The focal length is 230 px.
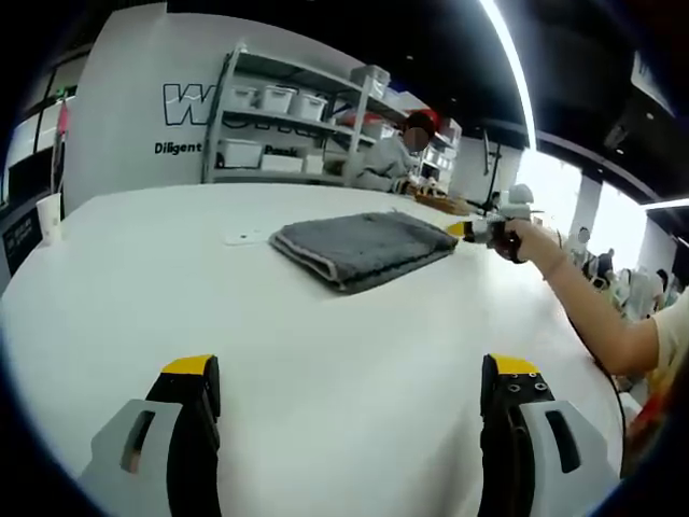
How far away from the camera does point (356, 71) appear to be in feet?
7.413

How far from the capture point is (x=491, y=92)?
255.2 cm

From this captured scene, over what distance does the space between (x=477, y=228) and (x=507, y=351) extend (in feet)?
0.916

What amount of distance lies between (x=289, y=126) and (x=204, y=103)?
109.5cm

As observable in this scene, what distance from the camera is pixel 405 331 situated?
0.194 metres

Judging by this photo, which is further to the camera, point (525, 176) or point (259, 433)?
point (525, 176)

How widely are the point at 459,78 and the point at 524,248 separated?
3953mm

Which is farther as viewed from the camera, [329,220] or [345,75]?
[345,75]

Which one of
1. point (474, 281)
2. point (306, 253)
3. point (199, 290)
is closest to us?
point (199, 290)

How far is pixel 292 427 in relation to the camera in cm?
9.6

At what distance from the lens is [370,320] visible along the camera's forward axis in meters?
0.202

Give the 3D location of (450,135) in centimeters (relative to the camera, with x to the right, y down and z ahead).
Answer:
(230.7, -277.4, 424.4)

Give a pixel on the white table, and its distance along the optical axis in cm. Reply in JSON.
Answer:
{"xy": [323, 355], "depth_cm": 15.2}

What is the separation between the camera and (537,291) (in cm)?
34.6

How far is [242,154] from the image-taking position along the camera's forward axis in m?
1.839

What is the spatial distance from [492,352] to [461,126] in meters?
6.270

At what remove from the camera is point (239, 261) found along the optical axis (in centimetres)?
25.3

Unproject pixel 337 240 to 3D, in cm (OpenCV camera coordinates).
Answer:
(-1.4, -2.2, 29.3)
